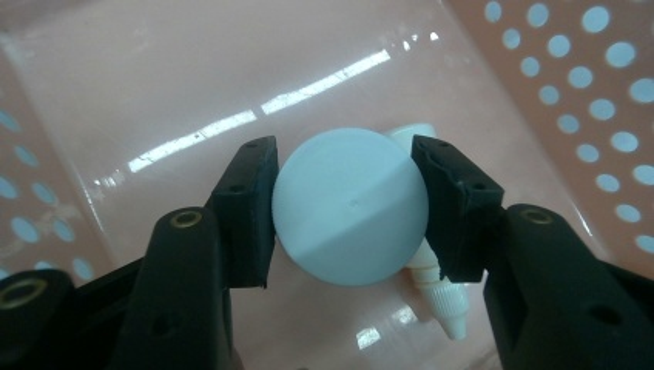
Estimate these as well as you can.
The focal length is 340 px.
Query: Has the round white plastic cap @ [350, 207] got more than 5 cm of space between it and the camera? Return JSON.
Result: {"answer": true}
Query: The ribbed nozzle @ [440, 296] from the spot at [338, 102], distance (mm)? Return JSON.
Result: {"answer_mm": 94}
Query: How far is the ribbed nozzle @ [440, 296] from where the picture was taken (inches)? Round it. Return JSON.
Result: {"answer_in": 5}
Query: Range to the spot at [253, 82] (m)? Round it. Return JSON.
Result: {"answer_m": 0.15}
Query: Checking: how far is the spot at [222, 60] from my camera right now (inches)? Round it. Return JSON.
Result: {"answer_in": 6}
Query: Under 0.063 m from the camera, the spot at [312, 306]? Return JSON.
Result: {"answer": false}
